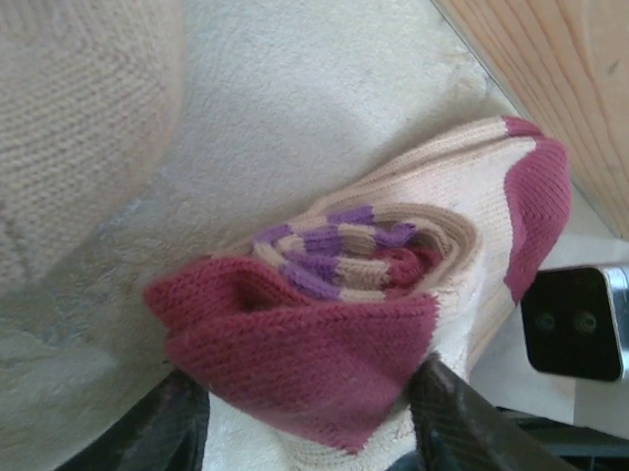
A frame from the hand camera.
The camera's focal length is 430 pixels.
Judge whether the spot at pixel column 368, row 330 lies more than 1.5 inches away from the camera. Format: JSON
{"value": true}
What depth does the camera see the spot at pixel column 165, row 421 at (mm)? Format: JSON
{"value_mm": 71}
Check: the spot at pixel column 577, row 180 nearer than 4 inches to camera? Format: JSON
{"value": false}
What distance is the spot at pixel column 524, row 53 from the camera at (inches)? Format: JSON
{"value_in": 5.7}
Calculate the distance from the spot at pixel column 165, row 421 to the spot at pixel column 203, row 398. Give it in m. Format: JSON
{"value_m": 0.016}
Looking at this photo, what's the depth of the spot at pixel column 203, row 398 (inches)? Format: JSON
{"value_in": 3.4}
